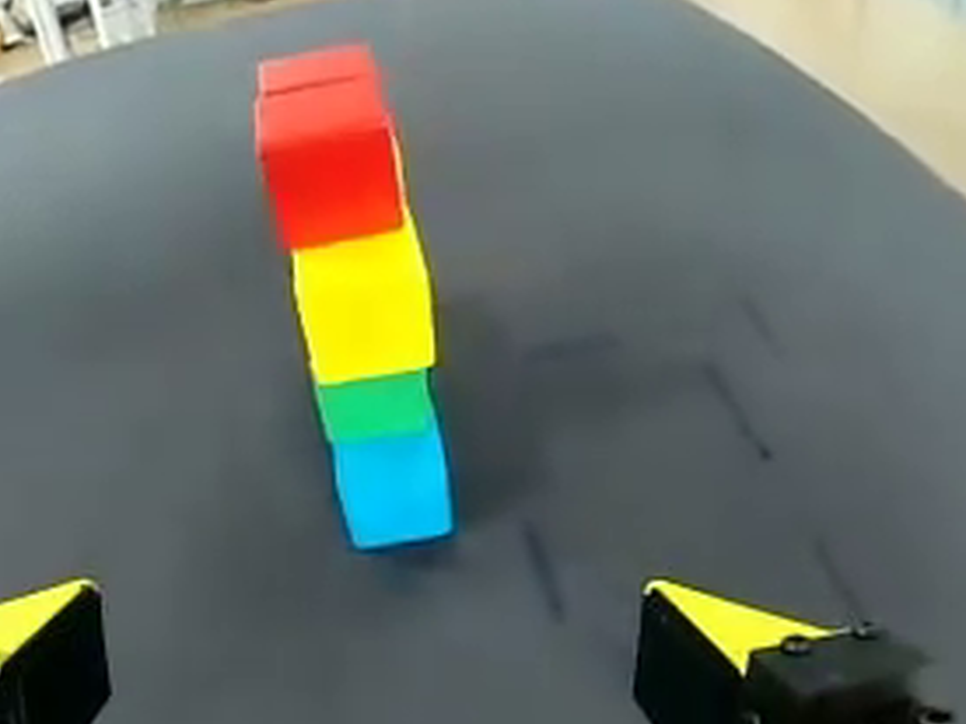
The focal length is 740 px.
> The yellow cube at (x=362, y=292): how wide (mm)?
30
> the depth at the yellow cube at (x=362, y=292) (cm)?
16.8
